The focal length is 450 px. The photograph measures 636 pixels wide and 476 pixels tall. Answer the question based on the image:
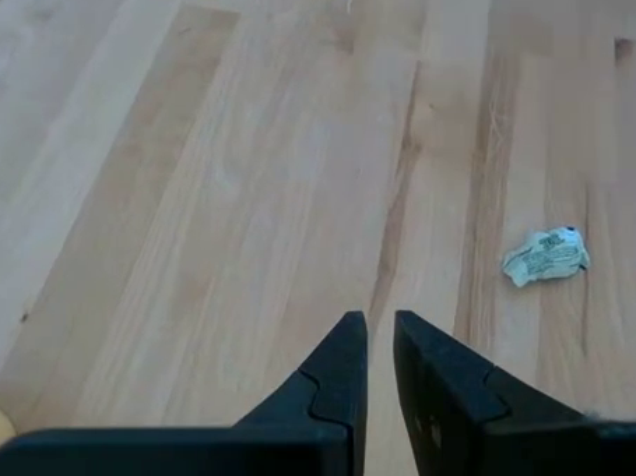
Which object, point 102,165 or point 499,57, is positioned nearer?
point 102,165

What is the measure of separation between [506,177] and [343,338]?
0.237 meters

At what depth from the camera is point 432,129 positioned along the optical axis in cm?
30.4

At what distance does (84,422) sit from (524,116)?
1.068 ft

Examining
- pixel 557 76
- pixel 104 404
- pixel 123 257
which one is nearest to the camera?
pixel 104 404

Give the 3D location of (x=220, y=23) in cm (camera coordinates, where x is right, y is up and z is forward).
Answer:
(-7.4, 16.4, 35.0)

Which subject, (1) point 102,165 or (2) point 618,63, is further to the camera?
(2) point 618,63

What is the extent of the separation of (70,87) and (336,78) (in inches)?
7.42

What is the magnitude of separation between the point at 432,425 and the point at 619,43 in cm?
37.5

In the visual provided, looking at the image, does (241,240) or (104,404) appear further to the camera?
(241,240)

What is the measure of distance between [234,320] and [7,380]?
12.3 centimetres

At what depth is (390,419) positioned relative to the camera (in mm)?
229

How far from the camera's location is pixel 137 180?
0.962 ft

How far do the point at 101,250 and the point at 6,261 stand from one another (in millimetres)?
56

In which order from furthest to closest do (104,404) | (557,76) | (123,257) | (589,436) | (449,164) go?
(557,76)
(449,164)
(123,257)
(104,404)
(589,436)

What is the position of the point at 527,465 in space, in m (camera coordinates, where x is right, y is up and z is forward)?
(0.022, -0.024, 0.046)

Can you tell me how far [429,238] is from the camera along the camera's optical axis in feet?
0.887

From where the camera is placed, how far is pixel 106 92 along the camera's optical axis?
0.324m

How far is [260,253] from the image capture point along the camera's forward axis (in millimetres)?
270

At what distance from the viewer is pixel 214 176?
0.293m

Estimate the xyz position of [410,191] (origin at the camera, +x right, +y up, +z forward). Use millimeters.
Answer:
(58, 29, 284)

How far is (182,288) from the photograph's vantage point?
0.262 meters

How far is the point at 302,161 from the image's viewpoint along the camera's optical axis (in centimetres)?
29.6
